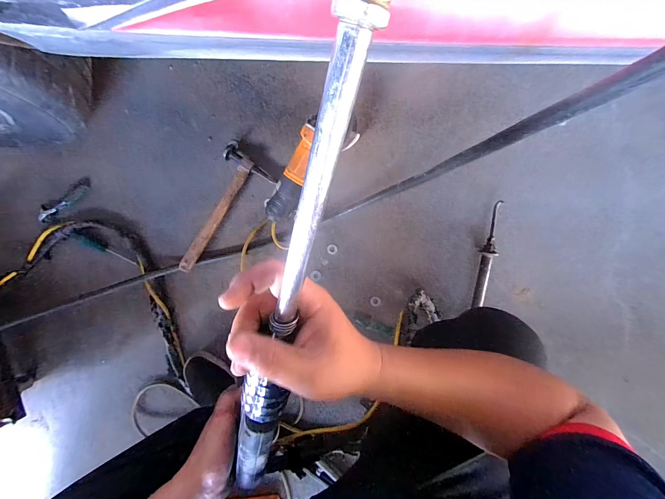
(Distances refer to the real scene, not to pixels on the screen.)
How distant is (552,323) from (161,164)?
3.262 ft

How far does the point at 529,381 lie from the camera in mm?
284

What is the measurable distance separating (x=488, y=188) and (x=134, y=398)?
39.51 inches

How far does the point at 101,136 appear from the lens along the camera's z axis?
2.317 feet

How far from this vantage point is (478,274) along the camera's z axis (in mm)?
633

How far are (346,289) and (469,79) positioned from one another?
1.716ft

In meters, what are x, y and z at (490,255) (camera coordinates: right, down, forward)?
(0.333, 0.012, 0.615)

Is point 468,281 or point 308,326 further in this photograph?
point 468,281

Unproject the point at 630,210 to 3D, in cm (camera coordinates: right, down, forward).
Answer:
(63.0, -8.3, 61.7)

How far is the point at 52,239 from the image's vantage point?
2.474 ft

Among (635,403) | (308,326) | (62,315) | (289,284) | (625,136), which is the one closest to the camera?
(289,284)

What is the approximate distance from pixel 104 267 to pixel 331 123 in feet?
2.807

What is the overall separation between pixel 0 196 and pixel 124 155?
0.434m

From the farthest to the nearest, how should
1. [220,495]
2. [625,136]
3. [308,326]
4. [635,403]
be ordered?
1. [635,403]
2. [625,136]
3. [220,495]
4. [308,326]

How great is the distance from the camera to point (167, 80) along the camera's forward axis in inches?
27.68

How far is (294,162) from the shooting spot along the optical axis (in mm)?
605

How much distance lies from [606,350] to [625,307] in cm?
10.3

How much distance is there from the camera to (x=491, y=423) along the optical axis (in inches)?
10.52

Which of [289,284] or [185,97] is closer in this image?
[289,284]

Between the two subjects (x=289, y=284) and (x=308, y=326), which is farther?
(x=308, y=326)

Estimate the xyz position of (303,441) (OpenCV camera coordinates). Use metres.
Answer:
(-0.049, 0.326, 0.498)

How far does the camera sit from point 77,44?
0.296m

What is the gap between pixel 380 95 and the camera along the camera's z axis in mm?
641
